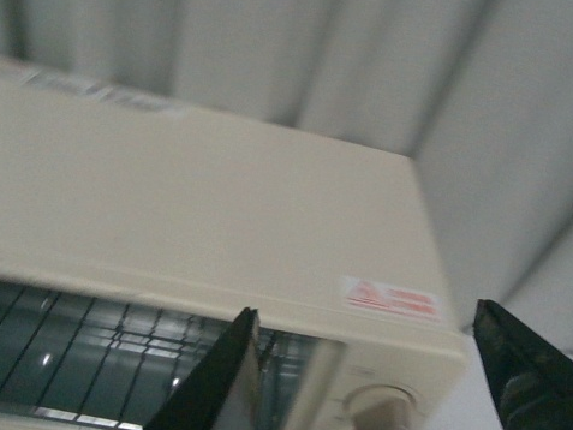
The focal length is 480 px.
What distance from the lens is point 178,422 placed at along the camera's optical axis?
0.071 meters

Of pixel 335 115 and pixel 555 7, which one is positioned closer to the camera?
pixel 555 7

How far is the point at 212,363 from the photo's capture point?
8.3 centimetres

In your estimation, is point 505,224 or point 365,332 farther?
point 505,224

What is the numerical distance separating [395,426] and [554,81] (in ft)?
0.826

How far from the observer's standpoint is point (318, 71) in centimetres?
35.0

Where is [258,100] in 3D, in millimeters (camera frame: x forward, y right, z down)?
(372, -21, -89)

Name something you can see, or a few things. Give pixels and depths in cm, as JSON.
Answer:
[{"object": "red warning label", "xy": [393, 298], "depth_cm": 24.6}]

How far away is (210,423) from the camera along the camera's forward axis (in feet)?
0.230

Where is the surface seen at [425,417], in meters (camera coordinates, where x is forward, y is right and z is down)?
(0.245, 0.072, 0.105)

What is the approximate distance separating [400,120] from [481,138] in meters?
0.062

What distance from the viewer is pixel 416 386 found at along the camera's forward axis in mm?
233

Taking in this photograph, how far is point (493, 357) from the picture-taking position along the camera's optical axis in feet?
0.289

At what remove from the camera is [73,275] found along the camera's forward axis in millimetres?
208

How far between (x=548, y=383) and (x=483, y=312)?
0.068 feet

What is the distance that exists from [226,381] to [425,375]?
178mm

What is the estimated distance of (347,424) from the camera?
0.256 metres

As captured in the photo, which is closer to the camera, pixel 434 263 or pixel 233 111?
pixel 434 263
